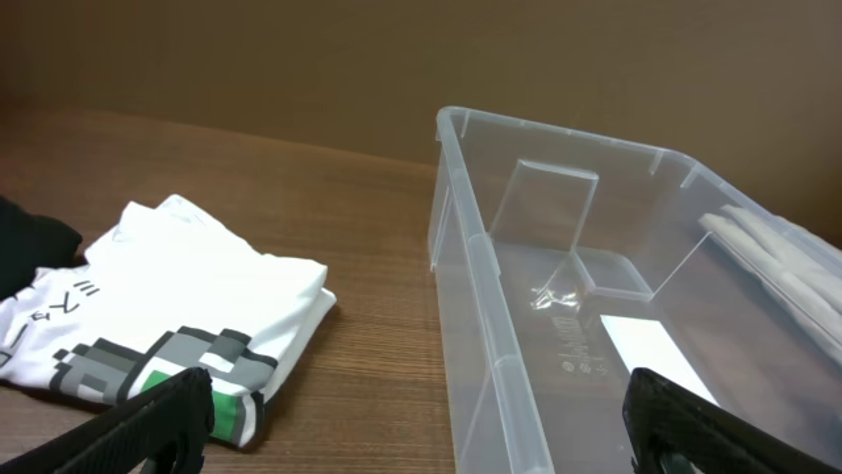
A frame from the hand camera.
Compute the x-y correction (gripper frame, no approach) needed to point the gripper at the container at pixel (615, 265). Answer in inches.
Right by 8.6 in, then down by 6.6 in.

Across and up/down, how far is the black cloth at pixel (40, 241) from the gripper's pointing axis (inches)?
Left by 10.5 in, then down by 2.3 in.

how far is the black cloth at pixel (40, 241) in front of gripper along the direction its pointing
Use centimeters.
Approx. 19.1 cm.

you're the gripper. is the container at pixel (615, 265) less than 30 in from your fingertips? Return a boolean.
True

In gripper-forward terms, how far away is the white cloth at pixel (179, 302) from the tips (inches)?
Approx. 6.0 in.

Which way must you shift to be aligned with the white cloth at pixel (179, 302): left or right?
Left.

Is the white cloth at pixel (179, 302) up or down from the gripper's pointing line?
Down.

